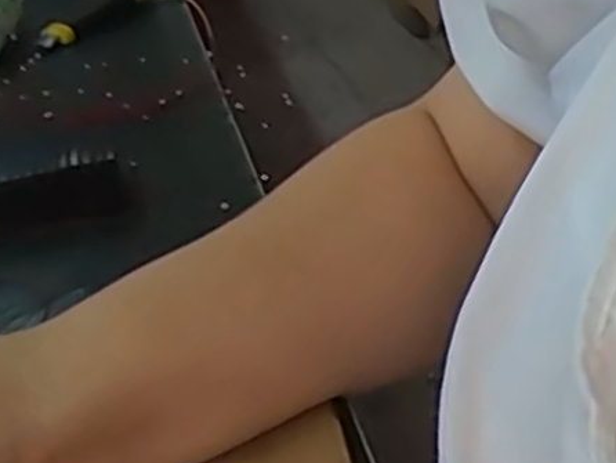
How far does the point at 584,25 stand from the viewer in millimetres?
219

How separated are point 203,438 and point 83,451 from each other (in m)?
0.041

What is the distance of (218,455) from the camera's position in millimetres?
284

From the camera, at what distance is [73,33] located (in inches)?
30.59

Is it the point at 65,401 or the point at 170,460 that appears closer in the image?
the point at 65,401

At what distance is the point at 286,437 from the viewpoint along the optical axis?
299mm

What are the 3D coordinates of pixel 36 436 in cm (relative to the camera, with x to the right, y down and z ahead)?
(-6.7, 5.1, 22.7)

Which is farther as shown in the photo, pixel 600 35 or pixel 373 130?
pixel 373 130

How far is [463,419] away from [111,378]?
11.2cm

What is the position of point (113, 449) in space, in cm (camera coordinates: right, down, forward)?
(-5.3, 6.0, 25.2)

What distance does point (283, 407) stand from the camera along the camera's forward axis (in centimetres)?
29.2

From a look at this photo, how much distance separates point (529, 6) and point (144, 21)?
642 mm

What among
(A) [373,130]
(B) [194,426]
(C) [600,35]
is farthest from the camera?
(A) [373,130]

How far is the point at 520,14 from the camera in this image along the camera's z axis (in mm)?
229

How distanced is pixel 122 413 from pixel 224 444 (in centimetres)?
4.6

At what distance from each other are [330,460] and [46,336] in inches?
3.83

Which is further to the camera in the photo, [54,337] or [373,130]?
[373,130]

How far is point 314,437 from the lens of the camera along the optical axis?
0.301 m

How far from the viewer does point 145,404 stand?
25.2 cm

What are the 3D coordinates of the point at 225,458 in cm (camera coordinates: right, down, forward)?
(-2.5, 7.0, 28.7)

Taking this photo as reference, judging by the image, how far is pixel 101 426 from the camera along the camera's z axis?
244 mm

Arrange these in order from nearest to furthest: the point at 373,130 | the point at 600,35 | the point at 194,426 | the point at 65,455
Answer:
the point at 600,35
the point at 65,455
the point at 194,426
the point at 373,130

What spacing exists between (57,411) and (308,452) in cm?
9.3
